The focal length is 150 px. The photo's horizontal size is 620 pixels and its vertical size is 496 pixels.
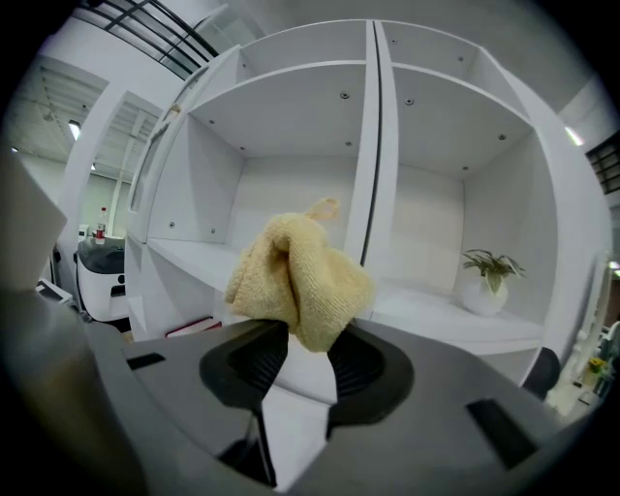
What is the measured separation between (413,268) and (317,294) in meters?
0.33

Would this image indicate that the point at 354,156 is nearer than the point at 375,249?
No

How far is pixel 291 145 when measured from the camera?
34.2cm

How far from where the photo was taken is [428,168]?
27.9cm

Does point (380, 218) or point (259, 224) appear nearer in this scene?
point (380, 218)

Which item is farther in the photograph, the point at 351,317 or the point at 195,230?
the point at 195,230

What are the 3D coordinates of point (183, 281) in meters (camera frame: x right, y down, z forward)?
(-0.338, 0.097, 0.308)

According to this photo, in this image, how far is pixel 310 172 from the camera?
374mm

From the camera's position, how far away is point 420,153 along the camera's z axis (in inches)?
9.62

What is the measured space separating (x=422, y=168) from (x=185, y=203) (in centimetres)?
59.2

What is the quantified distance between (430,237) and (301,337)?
14.23 inches

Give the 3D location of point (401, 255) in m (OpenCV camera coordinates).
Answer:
(0.210, 0.025, 0.309)

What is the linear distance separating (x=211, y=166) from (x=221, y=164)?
0.118ft

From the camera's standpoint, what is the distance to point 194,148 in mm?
263

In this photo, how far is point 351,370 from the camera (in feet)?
0.21

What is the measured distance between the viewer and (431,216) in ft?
0.95

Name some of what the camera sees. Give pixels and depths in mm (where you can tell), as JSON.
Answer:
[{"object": "upright divider", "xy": [373, 145], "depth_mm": 106}, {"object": "wide white shelf", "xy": [193, 259], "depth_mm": 179}, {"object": "small potted plant", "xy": [488, 280]}, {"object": "bunched yellow cloth", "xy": [298, 282], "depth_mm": 77}]

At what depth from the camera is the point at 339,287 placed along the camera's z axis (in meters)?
0.07
